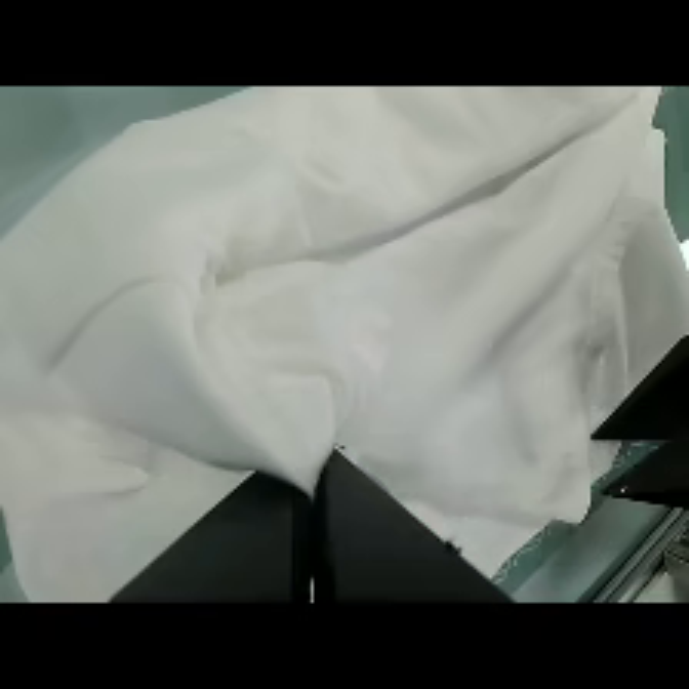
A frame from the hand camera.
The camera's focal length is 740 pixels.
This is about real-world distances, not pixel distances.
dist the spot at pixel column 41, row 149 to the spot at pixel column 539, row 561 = 368 mm
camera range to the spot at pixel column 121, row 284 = 266 mm
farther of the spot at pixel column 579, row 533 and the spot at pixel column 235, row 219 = The spot at pixel column 579, row 533
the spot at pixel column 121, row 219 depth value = 272 mm
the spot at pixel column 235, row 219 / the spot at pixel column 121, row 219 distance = 46 mm
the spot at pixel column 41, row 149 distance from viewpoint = 259 mm
